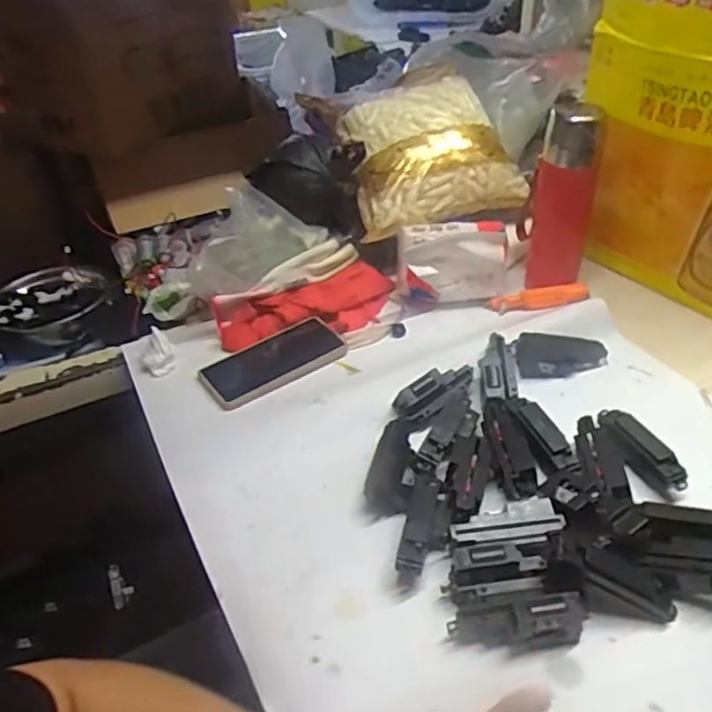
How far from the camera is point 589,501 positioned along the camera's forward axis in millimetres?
547

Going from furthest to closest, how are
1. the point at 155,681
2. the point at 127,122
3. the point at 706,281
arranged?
the point at 127,122 → the point at 706,281 → the point at 155,681

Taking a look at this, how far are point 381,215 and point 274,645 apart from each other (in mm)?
527

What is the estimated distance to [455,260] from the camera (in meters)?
0.80

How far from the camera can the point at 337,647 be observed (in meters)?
0.51

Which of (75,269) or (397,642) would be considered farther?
(75,269)

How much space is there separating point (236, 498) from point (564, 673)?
0.31 meters

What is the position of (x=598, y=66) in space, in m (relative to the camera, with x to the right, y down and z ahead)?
(0.293, -0.350, 0.788)

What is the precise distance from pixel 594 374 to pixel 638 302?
178 millimetres

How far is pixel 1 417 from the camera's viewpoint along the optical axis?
0.76 meters

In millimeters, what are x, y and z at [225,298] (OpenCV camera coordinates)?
(-158, -70, 787)

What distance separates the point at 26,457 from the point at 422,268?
30.28 inches

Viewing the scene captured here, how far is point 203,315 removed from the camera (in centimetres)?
86.1

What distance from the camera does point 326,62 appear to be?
3.645 feet

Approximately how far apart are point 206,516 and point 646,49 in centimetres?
66.0

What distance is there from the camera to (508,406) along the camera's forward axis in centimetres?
65.6

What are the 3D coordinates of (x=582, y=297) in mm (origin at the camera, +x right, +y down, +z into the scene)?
(283, -73, 815)

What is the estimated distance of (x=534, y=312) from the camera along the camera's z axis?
2.681 ft

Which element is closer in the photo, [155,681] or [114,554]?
[155,681]

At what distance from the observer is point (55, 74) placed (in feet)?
2.71

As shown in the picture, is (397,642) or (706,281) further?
(706,281)

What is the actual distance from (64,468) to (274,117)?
0.69 metres

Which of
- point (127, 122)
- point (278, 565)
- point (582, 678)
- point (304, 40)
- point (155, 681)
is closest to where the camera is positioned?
point (155, 681)
